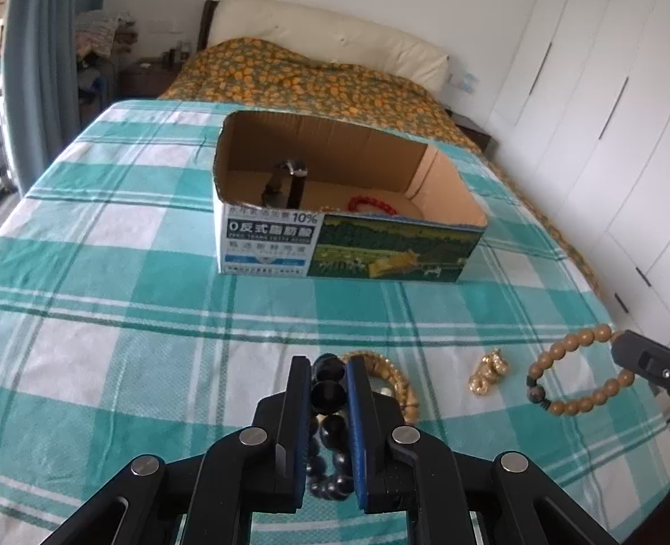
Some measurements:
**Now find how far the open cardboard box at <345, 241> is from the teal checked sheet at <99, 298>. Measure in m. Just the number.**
0.233

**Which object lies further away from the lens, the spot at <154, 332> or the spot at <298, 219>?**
spot at <298, 219>

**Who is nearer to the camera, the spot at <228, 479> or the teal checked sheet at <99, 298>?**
spot at <228, 479>

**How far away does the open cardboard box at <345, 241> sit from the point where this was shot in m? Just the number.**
0.327

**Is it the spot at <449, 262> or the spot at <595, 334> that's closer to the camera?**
spot at <595, 334>

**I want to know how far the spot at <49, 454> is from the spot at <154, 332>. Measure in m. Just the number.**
0.135

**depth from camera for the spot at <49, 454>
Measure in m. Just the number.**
0.156

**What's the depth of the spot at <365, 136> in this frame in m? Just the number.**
0.461

